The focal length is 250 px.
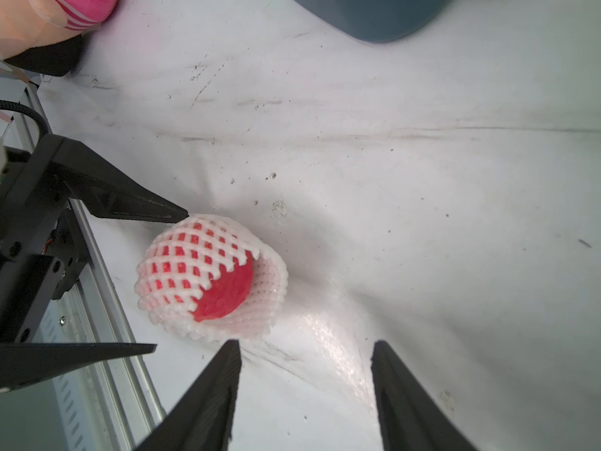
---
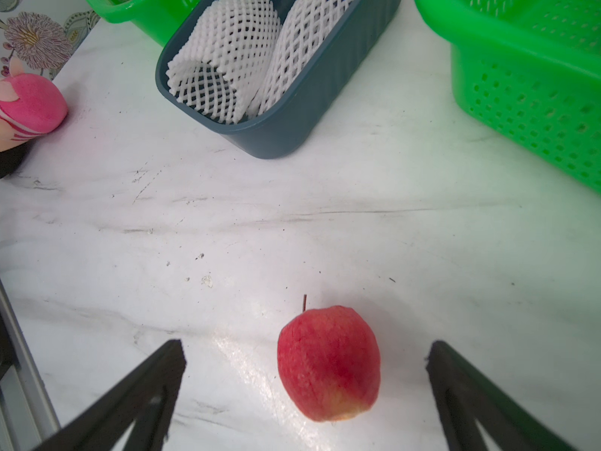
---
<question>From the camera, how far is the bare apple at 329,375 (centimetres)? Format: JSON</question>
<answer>{"value_cm": 12.8}</answer>
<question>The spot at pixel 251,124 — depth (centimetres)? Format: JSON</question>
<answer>{"value_cm": 18.0}</answer>
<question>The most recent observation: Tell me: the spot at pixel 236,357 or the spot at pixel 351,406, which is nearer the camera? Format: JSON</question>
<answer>{"value": "spot at pixel 351,406"}</answer>
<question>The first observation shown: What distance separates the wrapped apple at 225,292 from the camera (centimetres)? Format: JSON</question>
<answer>{"value_cm": 14.1}</answer>
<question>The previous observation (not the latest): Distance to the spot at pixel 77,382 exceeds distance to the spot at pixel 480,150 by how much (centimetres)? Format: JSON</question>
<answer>{"value_cm": 13.9}</answer>
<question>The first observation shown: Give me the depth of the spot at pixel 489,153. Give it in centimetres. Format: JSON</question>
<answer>{"value_cm": 12.9}</answer>
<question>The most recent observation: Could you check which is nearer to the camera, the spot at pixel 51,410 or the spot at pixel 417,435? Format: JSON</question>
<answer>{"value": "spot at pixel 417,435"}</answer>
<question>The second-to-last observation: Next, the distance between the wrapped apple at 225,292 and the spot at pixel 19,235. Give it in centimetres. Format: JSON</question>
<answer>{"value_cm": 10.6}</answer>
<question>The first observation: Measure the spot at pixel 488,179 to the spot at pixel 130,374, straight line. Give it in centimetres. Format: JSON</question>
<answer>{"value_cm": 31.4}</answer>
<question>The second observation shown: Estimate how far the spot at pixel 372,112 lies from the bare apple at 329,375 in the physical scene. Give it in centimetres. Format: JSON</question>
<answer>{"value_cm": 19.7}</answer>
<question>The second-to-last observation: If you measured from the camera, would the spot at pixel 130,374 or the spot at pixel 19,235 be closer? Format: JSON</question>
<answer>{"value": "spot at pixel 19,235"}</answer>
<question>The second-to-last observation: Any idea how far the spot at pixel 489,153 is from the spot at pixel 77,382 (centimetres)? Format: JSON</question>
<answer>{"value_cm": 40.2}</answer>
